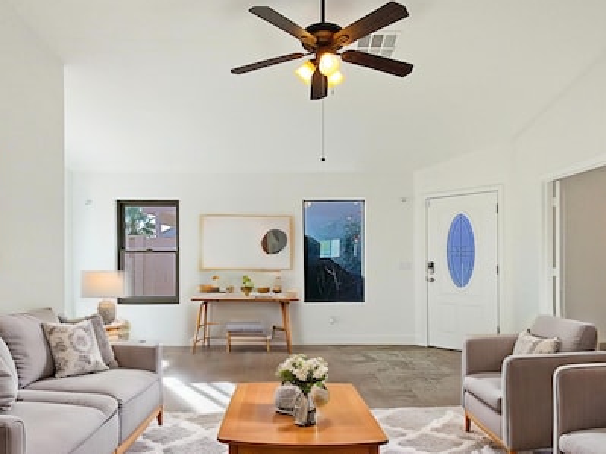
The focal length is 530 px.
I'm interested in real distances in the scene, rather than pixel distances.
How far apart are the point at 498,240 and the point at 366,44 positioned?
3.23 metres

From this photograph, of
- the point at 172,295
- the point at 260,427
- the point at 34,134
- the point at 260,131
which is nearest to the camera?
the point at 260,427

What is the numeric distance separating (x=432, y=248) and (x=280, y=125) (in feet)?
9.14

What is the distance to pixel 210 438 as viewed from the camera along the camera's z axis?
343cm

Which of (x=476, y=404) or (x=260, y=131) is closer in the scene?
(x=476, y=404)

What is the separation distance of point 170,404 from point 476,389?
7.95 ft

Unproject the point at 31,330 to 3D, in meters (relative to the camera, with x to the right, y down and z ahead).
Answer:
(-1.63, 0.62, 3.15)

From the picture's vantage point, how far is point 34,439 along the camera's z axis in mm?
2054

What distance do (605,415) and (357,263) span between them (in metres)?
5.22

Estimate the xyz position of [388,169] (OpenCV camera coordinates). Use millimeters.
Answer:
(1181, -789, 7415)

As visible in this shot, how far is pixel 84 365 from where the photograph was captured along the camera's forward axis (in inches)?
128

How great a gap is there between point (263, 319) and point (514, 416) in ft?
15.8

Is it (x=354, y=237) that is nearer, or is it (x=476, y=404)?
(x=476, y=404)

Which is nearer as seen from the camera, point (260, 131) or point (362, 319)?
point (260, 131)

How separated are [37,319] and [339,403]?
2017mm

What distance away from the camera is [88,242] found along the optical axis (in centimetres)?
736

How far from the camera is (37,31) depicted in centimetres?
400

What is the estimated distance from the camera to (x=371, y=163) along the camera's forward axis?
282 inches

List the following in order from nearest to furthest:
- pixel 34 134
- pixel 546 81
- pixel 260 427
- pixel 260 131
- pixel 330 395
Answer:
pixel 260 427
pixel 330 395
pixel 34 134
pixel 546 81
pixel 260 131

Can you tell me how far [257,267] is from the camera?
24.2 ft

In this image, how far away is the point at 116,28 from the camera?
4.01 metres

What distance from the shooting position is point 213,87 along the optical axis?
198 inches

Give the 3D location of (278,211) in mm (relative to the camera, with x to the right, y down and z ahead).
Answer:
(-345, -203, 7522)
